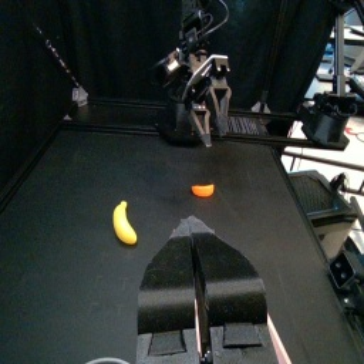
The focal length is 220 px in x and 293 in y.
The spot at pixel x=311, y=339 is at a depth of 0.38 metres.
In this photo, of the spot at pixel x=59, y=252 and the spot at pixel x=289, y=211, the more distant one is the spot at pixel x=289, y=211.
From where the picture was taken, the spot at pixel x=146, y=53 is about 0.94 metres away.
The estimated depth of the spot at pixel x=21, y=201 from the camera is 0.57 metres.
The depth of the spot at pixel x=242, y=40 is 0.90 metres.
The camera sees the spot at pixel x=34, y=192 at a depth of 0.59 metres.
